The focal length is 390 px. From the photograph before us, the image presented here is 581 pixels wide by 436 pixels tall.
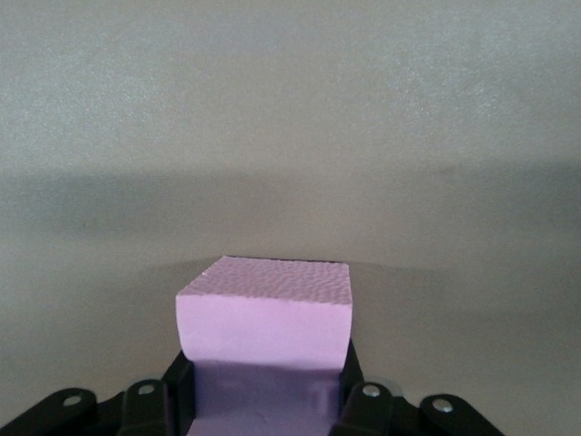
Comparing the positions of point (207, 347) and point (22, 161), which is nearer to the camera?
point (207, 347)

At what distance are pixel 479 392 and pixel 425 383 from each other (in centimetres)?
2.7

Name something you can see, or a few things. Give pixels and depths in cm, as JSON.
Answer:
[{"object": "pink block", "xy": [266, 319], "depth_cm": 12.6}]

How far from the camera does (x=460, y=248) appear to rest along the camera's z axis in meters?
0.177

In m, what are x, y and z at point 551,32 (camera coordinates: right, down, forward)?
(0.108, -0.077, 0.158)

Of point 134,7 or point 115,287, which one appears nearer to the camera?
point 134,7

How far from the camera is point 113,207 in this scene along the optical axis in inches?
7.22

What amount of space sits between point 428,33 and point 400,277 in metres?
0.107

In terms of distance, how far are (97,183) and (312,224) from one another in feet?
0.337

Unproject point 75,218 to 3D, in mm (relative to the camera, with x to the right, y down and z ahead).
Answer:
(-104, 0, 185)

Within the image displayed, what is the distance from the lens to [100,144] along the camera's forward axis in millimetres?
178

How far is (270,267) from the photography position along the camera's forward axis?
6.59 inches

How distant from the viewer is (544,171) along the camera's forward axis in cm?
16.8

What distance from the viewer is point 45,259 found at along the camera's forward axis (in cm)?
19.0

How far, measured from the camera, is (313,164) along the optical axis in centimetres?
17.4

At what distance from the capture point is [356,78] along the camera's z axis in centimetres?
16.6

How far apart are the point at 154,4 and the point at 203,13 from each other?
0.021 meters

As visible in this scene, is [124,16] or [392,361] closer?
[124,16]
